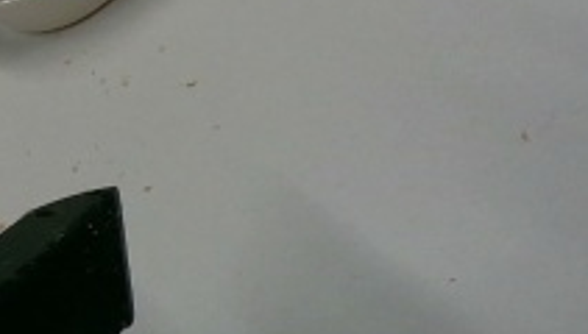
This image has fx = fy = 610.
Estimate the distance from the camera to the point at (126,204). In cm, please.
14.8 cm.

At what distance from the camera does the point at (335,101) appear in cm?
14.8 cm.

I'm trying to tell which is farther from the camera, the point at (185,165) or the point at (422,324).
The point at (185,165).

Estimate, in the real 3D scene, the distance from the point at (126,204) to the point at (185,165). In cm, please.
1.6 cm.

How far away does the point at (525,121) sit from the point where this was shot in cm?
12.9 cm.

